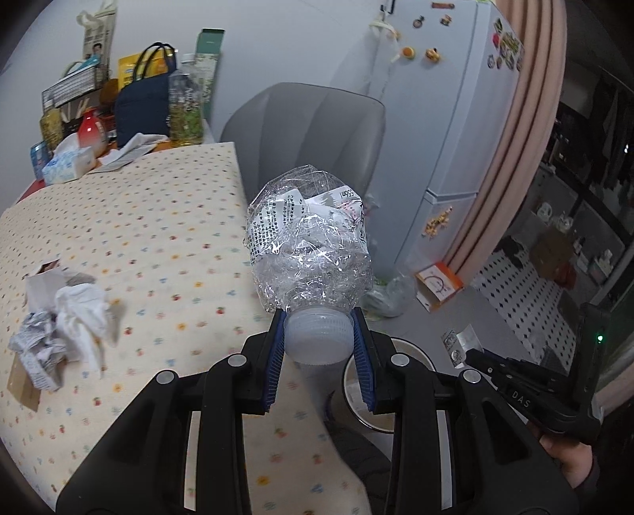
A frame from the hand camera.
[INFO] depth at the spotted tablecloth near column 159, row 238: 24.2 cm.
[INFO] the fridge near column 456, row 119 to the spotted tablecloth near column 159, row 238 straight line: 91.1 cm.
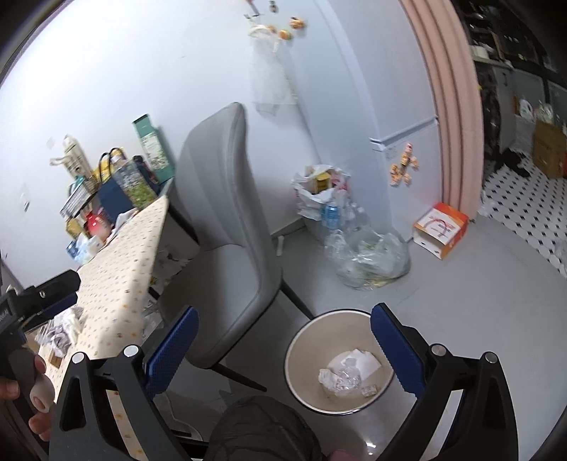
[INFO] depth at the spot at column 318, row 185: 109.3 cm.
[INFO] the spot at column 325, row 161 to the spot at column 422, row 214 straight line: 59.7 cm.
